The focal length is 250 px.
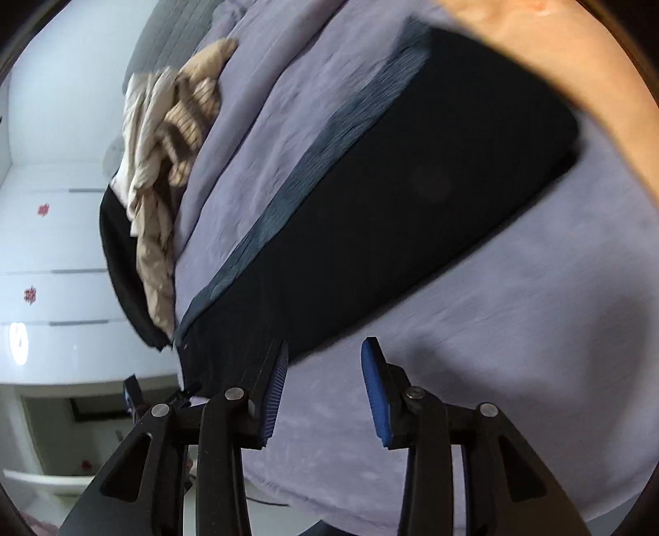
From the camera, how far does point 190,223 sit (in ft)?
1.612

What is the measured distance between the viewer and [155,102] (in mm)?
378

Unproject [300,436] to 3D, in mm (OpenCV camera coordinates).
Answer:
(-25, 157, 220)

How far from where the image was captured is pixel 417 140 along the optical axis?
0.132m

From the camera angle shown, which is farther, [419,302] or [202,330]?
[202,330]

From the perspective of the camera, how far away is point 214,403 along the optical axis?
0.071 meters

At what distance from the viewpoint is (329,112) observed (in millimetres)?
189

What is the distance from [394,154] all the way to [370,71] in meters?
0.092

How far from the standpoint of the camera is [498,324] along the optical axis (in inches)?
3.81

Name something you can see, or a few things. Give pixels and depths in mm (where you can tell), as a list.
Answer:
- white drawers (54, 256)
- black garment (123, 264): 559 mm
- orange blanket (577, 69)

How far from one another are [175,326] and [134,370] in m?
1.051

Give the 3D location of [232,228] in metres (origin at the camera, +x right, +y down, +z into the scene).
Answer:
(-0.129, -0.072, 0.332)

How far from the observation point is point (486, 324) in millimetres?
102

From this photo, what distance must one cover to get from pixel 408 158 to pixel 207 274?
1.265ft

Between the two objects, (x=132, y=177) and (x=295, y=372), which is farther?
(x=132, y=177)

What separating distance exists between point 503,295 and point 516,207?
0.044 meters

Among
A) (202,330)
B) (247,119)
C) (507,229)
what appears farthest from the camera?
(202,330)

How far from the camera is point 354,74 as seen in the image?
0.545 ft
